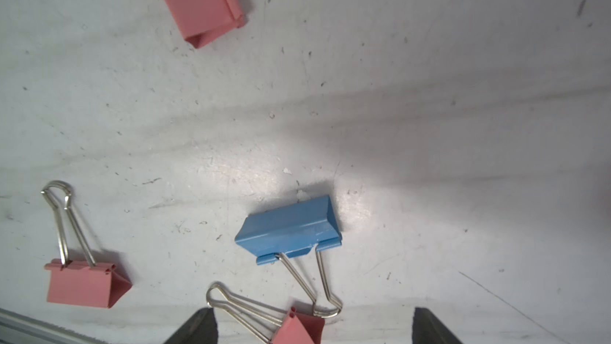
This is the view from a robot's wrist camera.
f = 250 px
Seen from the wrist camera, the salmon clip located at (296, 342) is offset from the fingertips by 0.5 inches left.
The forward distance from the fingertips along the approach axis to the salmon clip located at (296, 342) is 1.4 inches.
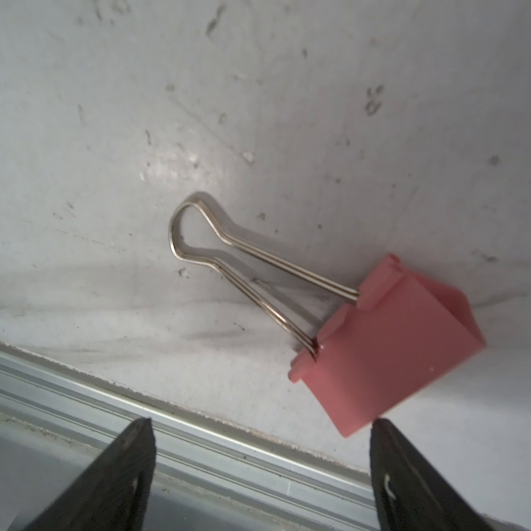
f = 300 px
Seen from the wrist camera, the pink clip located at (390, 349) is offset from the fingertips by 1.3 inches right.
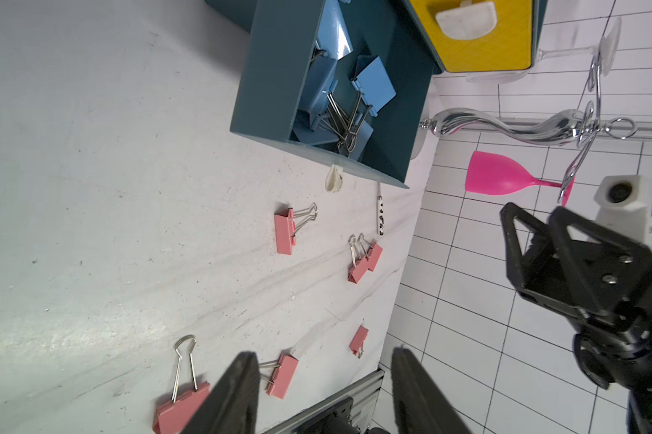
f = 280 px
Seen from the wrist camera, the smooth cream knob located at (466, 21) is offset from the fingertips by 4.0 inches right.
